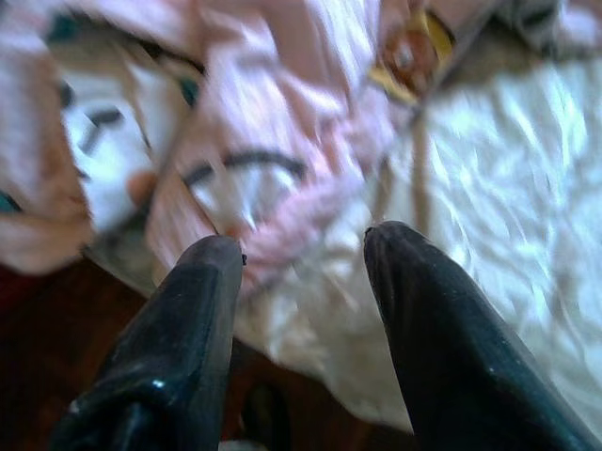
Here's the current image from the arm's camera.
The distance from the camera to the white sheet at pixel (508, 169) comes out to 285 millimeters.
From the lens, point (164, 123) is about 235 millimeters away.
From the viewpoint of this photo, point (444, 287) is 66 millimeters away.
The scene depth at point (559, 225) is 280 millimeters.
Seen from the camera, point (24, 182) lies at a depth of 256 millimeters.
Out of point (51, 369) and point (336, 316), closest to the camera is point (336, 316).
Along the camera's viewing axis, point (73, 101) is 235 millimeters out.
A string stretched from point (51, 369) to the white sheet at pixel (508, 169) would measure 991 millimeters.
